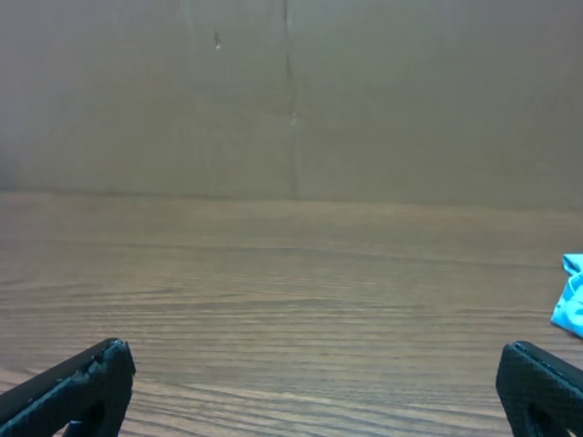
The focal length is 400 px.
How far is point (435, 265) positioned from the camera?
0.455 m

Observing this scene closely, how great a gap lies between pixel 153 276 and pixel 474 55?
492 millimetres

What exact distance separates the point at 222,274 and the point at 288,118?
0.261m

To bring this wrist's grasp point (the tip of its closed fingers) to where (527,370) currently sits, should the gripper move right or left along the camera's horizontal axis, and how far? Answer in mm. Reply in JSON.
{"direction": "right", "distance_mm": 45}

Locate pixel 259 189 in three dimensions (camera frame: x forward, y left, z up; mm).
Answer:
(650, 51, 47)

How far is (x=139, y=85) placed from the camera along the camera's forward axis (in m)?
0.610

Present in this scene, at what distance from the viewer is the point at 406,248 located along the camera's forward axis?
1.615 ft

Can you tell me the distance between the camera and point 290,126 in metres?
0.593

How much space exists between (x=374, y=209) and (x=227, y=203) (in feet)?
0.774

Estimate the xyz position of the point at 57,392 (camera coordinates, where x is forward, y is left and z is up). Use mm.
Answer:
(71, 41, -31)

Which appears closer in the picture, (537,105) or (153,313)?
(153,313)

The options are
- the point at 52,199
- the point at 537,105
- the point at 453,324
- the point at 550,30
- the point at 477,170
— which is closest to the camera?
the point at 453,324

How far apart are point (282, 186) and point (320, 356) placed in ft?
1.137

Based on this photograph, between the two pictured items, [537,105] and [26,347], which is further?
[537,105]

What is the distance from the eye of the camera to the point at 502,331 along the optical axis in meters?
0.350

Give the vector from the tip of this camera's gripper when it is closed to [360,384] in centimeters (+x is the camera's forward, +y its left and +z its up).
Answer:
(21.5, -4.9, -9.7)

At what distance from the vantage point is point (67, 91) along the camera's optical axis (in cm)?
63.7

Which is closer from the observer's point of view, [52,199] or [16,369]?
[16,369]

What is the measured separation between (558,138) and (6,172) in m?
0.907

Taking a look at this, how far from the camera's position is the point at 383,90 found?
0.546 meters

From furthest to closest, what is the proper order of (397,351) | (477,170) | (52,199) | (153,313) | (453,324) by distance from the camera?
(52,199) > (477,170) > (153,313) > (453,324) > (397,351)

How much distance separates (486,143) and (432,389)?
38.5 cm

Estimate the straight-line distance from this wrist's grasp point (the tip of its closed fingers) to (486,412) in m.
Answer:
0.255

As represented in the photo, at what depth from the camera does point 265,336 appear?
36.5cm

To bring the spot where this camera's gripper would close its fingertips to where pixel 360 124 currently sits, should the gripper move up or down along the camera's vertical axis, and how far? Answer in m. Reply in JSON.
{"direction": "up", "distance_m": 0.172}

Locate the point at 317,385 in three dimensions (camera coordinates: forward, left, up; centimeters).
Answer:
(31.2, -2.1, -13.2)

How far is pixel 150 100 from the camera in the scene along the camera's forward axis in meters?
0.616
